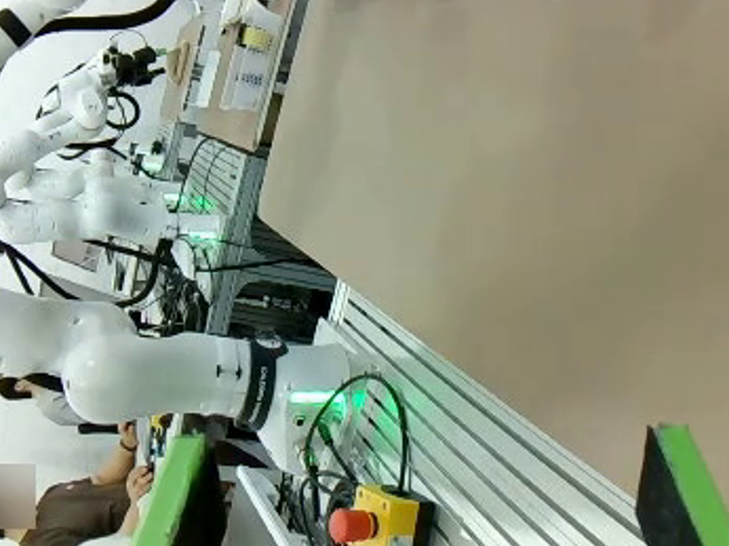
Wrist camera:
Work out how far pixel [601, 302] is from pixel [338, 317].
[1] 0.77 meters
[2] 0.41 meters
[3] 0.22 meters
1
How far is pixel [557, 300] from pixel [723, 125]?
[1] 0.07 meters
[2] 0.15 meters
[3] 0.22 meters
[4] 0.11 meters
2
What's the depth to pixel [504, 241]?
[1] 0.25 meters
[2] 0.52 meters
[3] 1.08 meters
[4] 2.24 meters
2
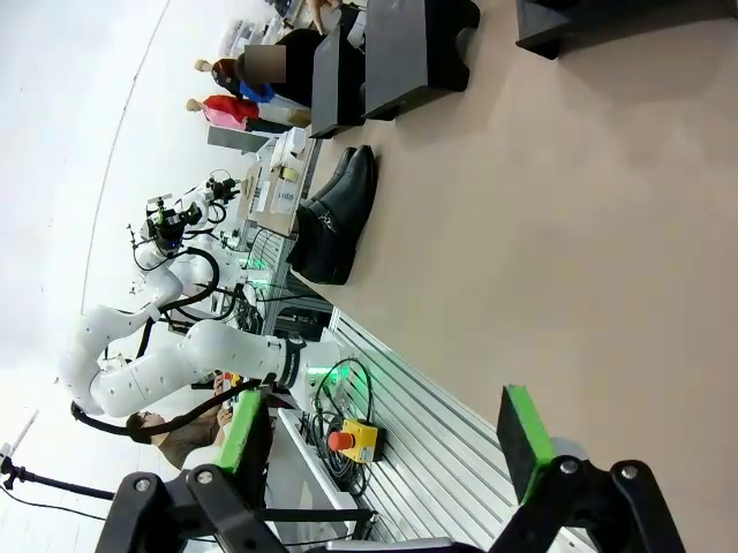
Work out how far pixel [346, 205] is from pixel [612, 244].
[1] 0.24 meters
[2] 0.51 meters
2
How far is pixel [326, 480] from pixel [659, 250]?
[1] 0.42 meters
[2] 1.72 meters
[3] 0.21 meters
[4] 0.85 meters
4
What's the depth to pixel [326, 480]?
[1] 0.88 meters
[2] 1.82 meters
1
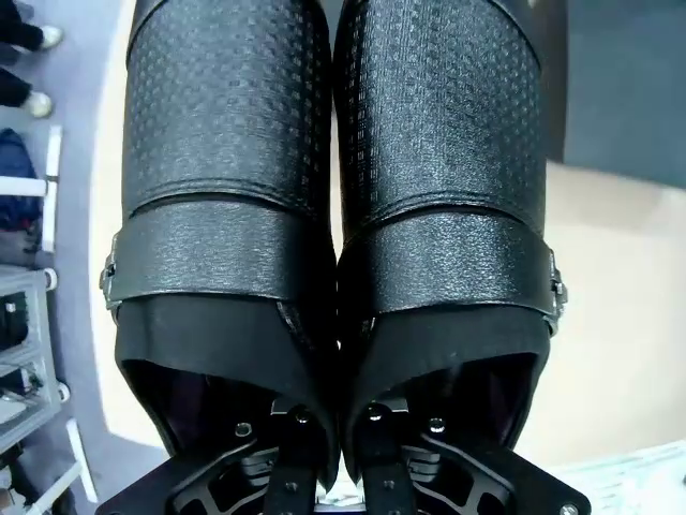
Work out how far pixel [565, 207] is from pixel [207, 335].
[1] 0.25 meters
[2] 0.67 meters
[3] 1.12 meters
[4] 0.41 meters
4
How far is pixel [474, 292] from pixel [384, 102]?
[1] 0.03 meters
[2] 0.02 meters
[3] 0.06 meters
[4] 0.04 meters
3
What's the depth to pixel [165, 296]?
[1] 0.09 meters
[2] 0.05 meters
1
